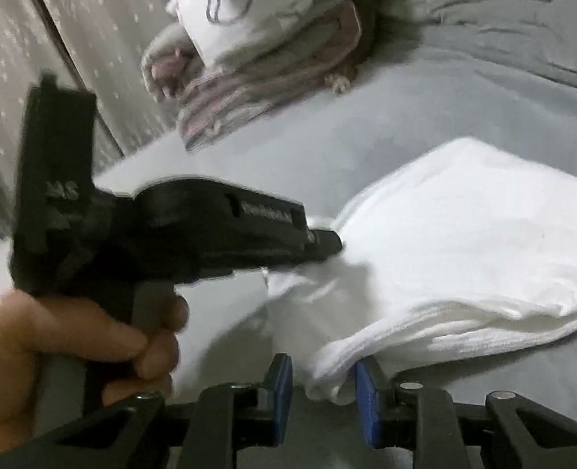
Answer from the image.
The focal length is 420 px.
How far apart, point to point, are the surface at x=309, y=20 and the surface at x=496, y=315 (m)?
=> 0.702 meters.
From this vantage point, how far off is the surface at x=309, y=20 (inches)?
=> 27.5 inches.
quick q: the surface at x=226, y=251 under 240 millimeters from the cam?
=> Yes.
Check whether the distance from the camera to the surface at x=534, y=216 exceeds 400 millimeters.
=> No.
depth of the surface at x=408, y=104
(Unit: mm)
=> 422 millimeters.
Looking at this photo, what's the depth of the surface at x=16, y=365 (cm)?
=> 13.8 centimeters.
